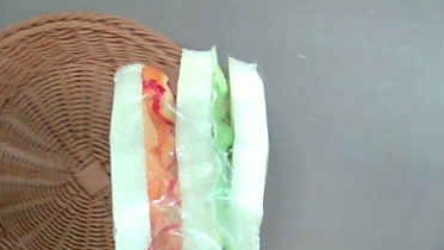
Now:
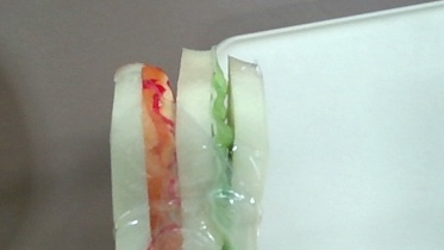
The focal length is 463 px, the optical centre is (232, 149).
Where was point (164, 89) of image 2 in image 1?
moved
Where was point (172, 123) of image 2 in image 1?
moved
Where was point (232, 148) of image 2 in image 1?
moved
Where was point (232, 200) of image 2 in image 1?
moved
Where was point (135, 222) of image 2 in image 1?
moved
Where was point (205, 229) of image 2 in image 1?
moved
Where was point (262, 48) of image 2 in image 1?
out of view
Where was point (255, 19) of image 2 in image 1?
out of view
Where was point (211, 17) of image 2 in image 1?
out of view
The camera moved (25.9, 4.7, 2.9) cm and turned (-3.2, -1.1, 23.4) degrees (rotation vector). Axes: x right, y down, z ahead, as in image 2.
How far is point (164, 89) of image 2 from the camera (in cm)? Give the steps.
Match in image 1: it moved, so can't triangulate
Depth ≈ 14.0 cm
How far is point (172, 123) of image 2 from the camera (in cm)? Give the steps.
Match in image 1: it moved, so can't triangulate
Depth ≈ 13.2 cm
